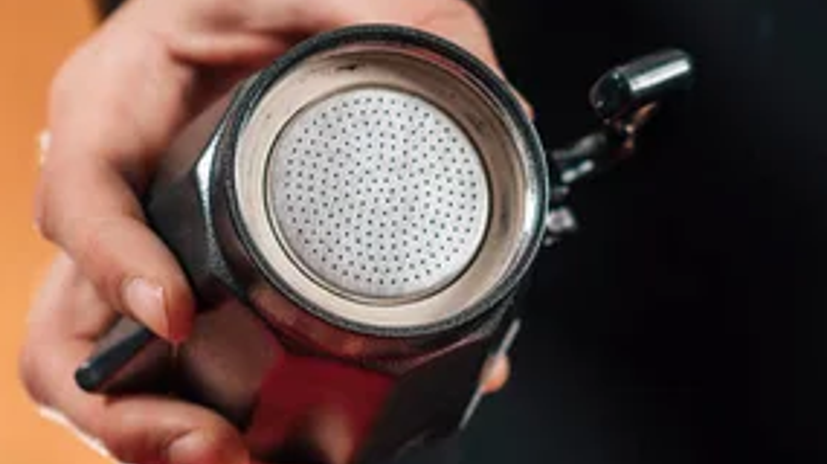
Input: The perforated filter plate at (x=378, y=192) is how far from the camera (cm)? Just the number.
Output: 61.4
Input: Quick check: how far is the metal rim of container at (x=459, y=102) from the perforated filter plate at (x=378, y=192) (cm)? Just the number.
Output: 2.8
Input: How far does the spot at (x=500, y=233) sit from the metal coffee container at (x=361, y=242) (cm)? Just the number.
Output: 3.2
